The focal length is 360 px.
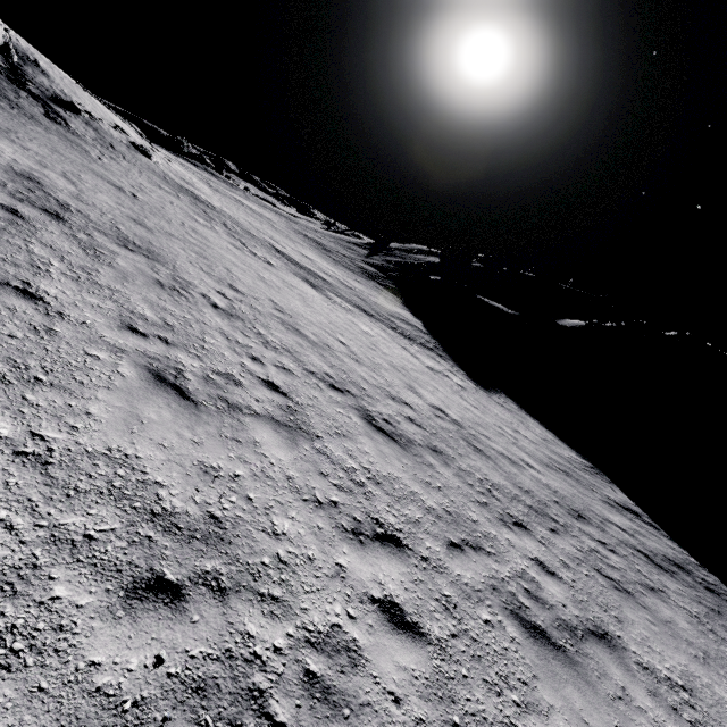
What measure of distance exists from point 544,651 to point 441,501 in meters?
2.41

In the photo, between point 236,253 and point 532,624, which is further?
point 236,253

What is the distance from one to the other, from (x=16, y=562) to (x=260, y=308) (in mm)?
8497

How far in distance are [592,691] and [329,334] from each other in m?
10.1

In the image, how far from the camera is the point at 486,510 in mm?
7250

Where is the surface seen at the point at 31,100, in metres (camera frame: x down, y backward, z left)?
(-12.31, -17.02, 15.55)

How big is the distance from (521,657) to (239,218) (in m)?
28.0

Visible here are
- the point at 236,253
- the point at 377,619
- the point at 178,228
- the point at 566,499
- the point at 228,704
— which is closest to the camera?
the point at 228,704

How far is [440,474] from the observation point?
750 cm

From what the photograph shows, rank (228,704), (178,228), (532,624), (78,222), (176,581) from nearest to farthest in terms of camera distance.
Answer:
1. (228,704)
2. (176,581)
3. (532,624)
4. (78,222)
5. (178,228)

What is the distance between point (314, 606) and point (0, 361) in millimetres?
3935

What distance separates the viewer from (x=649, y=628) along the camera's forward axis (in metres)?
6.70

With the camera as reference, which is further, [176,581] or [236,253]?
[236,253]

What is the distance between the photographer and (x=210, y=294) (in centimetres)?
898

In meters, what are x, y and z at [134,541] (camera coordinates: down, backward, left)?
(1.43, -2.92, 1.84)

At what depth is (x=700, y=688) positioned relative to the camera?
589 cm

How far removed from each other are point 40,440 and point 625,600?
32.1 feet

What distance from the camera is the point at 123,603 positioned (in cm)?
252

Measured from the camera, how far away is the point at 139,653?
2338 millimetres

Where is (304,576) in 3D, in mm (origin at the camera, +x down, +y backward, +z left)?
(2077, -3545, 571)

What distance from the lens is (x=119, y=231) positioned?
9.19 meters

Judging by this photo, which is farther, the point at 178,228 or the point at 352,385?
the point at 178,228

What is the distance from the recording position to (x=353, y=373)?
10094 millimetres
